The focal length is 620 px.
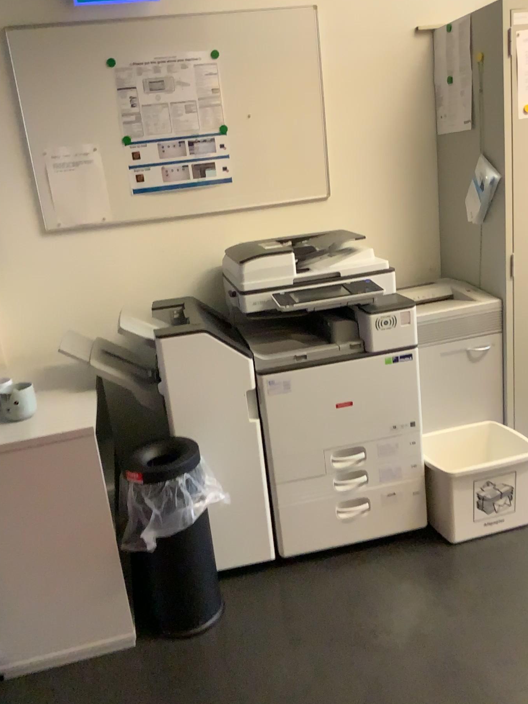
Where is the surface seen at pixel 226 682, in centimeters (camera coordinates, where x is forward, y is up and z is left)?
(182, -97, 11)

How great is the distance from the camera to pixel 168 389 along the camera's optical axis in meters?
2.03

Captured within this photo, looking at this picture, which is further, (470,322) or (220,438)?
(470,322)

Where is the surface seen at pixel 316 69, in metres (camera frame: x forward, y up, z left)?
(2.52, 1.16, -0.22)

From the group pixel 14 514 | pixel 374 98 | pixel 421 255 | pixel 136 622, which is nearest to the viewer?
pixel 14 514

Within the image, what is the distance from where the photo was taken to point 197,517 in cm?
198

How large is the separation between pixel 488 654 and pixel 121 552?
1200mm

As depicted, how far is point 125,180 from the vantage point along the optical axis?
2.45 m

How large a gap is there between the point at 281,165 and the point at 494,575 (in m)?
1.77

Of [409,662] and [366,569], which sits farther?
[366,569]

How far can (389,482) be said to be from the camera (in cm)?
230

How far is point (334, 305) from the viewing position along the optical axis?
7.12 ft

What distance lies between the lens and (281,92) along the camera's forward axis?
2.51 m

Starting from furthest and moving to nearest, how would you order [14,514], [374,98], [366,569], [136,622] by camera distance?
[374,98], [366,569], [136,622], [14,514]

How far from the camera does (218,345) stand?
80.3 inches

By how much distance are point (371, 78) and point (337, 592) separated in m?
2.05

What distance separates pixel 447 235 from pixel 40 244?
1.75 m

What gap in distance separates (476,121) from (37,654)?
244cm

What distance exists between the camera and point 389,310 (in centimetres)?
217

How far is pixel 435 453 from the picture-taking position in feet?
8.22

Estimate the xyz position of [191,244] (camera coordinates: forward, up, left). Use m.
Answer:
(2.60, 0.46, 0.31)

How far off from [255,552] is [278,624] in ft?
0.99

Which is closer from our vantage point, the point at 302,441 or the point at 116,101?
the point at 302,441
